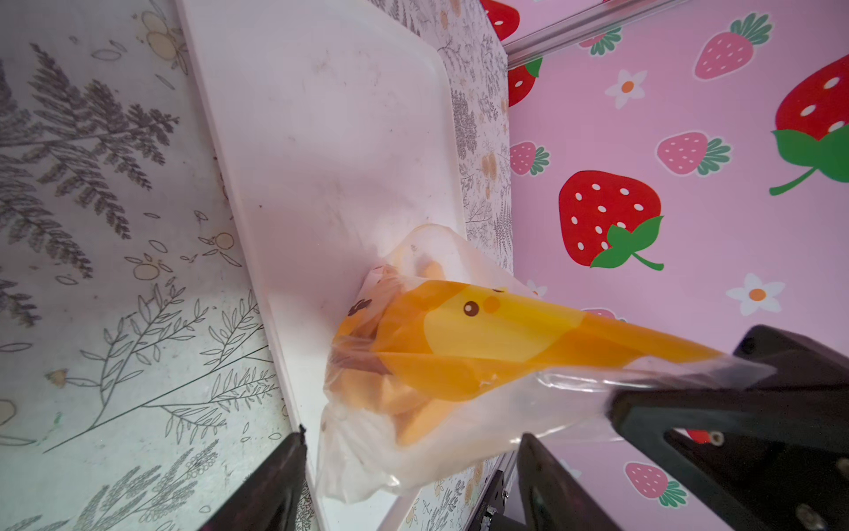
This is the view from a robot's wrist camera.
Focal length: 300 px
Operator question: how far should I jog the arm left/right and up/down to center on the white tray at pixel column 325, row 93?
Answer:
I'd say 0.059 meters to the left and 0.101 meters up.
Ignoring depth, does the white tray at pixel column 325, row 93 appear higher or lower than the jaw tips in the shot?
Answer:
The white tray at pixel column 325, row 93 is higher in the shot.
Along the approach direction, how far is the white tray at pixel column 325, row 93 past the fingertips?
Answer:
The white tray at pixel column 325, row 93 is 0.168 meters ahead.
